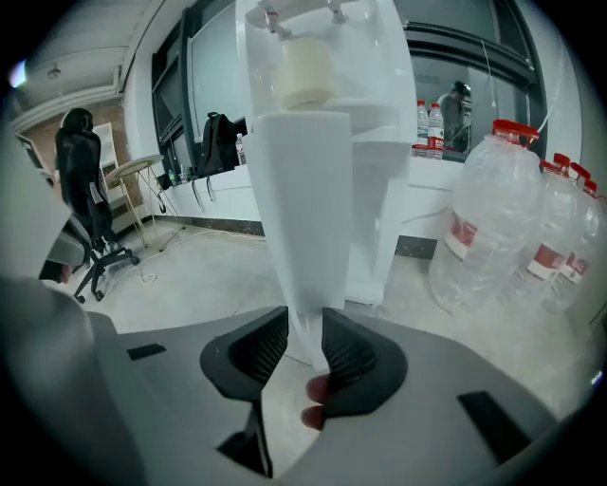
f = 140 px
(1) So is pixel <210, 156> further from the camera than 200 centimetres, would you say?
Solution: no
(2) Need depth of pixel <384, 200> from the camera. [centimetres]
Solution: 25.3 centimetres
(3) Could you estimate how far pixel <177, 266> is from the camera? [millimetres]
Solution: 631 millimetres
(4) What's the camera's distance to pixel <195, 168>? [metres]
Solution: 0.910 metres
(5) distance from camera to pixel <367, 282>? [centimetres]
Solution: 36.9 centimetres
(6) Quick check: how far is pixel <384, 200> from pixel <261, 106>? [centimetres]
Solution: 29.3 centimetres
